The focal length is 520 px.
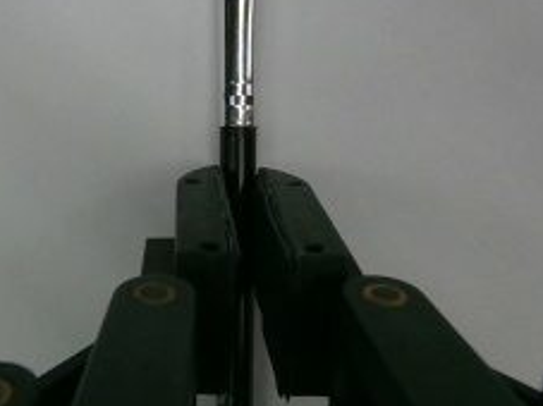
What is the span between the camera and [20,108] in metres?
0.101

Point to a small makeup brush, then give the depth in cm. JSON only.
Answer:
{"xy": [238, 37], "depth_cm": 10.6}

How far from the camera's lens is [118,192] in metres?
0.105

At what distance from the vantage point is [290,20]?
108mm

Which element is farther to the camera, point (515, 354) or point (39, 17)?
point (515, 354)

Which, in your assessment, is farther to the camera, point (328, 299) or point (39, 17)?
point (39, 17)

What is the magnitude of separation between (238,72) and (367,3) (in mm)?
31

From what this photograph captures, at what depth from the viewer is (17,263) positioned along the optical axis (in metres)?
0.103

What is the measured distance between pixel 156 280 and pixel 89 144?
0.047 meters

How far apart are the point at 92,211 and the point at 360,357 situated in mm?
64

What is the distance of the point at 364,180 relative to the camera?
113 millimetres

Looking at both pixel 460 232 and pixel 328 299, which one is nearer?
pixel 328 299

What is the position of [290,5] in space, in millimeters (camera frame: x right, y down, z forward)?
(4, -41, 108)

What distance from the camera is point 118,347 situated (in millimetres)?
56

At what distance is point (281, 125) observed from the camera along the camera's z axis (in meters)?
0.109

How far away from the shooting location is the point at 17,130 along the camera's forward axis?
0.331ft

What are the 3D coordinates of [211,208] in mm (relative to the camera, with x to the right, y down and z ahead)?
(-9, 1, 80)
